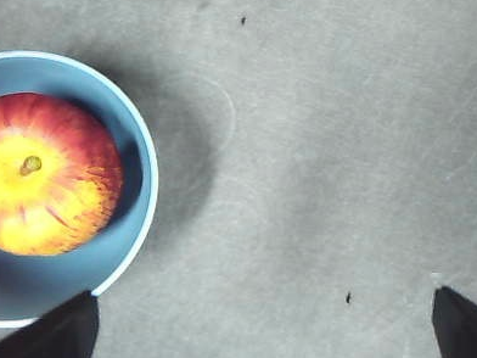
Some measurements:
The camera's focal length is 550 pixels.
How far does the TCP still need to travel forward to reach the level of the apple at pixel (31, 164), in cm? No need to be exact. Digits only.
11
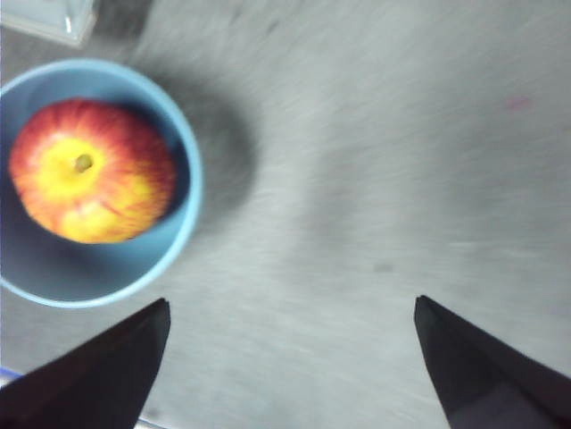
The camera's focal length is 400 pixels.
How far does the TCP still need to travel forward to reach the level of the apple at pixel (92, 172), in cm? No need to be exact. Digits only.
8
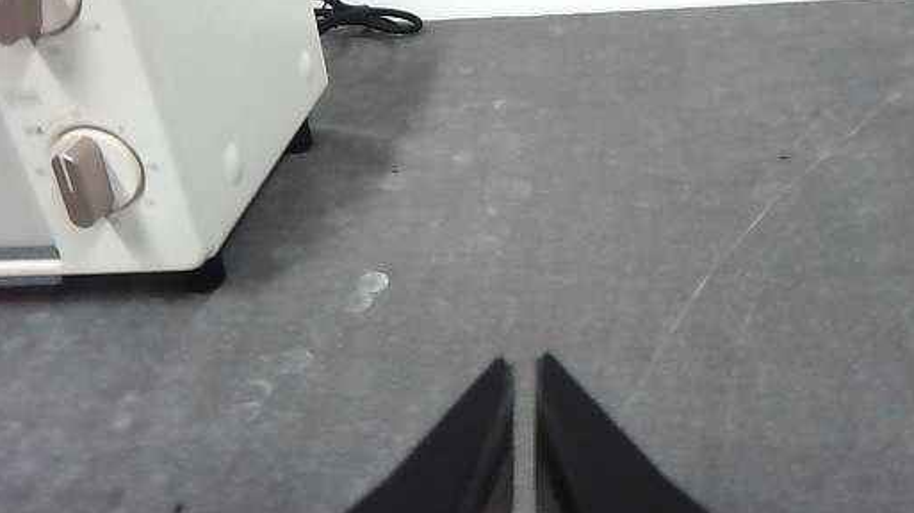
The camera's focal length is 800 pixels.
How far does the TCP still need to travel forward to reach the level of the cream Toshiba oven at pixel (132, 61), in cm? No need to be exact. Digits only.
19
